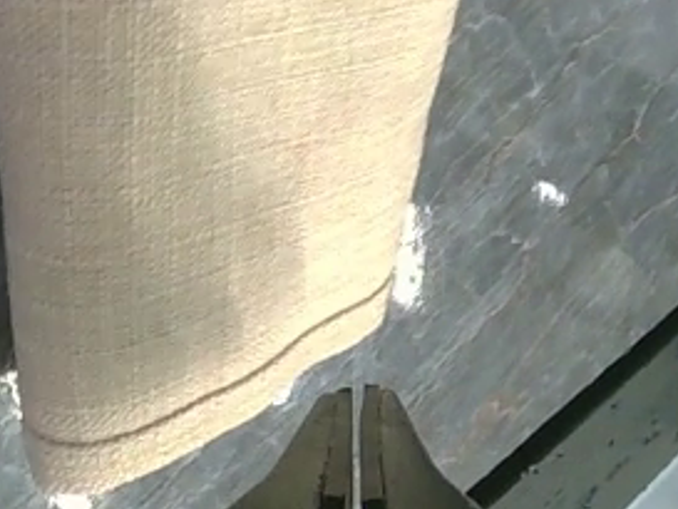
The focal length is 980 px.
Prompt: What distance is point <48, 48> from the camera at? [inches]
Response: about 4.7 in

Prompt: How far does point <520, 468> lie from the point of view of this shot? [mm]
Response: about 366 mm

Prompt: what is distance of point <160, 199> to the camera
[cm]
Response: about 13.6 cm

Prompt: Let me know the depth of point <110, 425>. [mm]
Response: about 147 mm

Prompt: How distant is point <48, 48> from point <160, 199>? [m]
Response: about 0.026 m

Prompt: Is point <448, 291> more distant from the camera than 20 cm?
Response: yes

